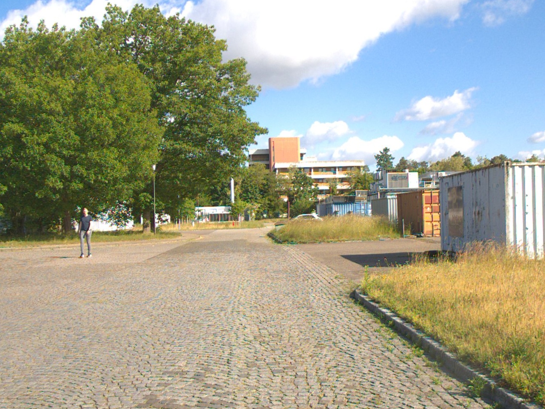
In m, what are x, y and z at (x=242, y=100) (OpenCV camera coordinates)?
(-2.42, -7.89, 52.52)

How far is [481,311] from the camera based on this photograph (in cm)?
803

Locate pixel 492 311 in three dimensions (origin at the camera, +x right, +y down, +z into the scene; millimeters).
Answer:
(2666, 1239, 7914)

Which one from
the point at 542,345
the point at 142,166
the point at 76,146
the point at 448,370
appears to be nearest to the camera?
the point at 542,345

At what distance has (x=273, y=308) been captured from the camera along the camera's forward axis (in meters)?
11.0

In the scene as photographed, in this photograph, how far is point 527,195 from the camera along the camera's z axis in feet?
54.5

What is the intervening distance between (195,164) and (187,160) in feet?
17.5

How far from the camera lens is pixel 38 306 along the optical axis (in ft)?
39.1

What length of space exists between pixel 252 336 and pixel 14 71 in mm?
39131

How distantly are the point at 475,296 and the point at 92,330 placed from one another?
17.3 feet

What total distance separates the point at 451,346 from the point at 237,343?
2485 mm

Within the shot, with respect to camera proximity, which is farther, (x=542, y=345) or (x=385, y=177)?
(x=385, y=177)

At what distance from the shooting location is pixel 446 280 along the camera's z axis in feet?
37.4

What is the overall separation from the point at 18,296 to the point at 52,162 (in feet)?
76.6

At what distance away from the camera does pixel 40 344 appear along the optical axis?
8.39m

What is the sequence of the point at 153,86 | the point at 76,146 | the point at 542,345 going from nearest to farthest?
1. the point at 542,345
2. the point at 76,146
3. the point at 153,86

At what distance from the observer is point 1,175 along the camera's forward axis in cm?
3815

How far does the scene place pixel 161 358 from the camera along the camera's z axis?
6905 mm

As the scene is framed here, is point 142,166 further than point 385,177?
No

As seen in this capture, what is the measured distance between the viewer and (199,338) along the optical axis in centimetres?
821

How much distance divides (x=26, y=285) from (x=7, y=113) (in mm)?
23704

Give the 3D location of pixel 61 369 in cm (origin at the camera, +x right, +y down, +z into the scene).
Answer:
(-217, 161, 670)

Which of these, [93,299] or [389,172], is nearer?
[93,299]
